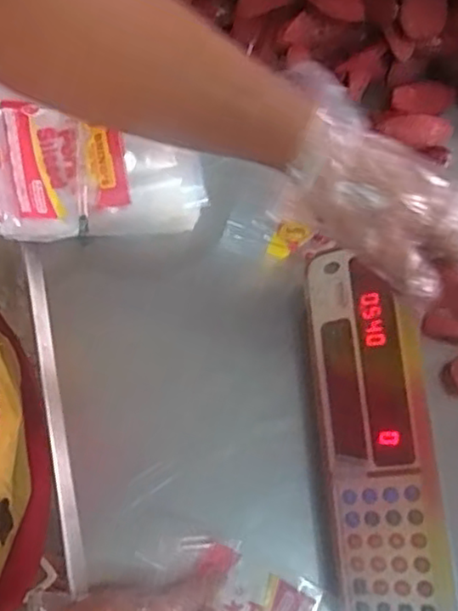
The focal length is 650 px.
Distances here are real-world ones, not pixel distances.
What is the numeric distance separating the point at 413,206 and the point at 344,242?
0.174 ft

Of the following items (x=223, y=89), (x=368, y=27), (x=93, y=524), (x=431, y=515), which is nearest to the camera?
(x=223, y=89)

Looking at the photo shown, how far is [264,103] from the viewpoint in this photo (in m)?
0.461

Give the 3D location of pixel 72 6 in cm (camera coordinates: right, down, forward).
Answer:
(-10.2, -18.8, 42.8)

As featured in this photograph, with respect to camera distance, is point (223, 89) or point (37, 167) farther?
point (37, 167)

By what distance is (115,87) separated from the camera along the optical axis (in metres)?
0.450

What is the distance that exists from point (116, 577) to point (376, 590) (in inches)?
9.05

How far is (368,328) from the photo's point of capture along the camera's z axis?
0.606 meters

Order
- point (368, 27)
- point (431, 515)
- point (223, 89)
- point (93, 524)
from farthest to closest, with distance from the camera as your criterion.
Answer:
1. point (368, 27)
2. point (93, 524)
3. point (431, 515)
4. point (223, 89)

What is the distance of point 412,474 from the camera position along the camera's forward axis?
553 mm

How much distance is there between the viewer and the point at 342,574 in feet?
1.849

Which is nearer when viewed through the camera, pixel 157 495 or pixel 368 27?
pixel 157 495

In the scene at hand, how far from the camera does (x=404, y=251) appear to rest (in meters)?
0.494

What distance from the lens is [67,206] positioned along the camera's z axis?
0.647 m

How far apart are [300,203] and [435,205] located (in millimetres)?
97

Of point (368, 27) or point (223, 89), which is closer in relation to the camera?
point (223, 89)

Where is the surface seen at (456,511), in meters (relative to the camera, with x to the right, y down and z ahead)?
(0.181, 0.169, 0.533)

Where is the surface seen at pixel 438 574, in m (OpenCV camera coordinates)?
(0.166, 0.219, 0.525)

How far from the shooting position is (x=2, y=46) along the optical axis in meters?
0.426

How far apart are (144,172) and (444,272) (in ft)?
0.990

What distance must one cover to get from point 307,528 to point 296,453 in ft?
0.233

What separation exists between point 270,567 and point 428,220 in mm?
334

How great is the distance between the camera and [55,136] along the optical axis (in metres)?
0.656
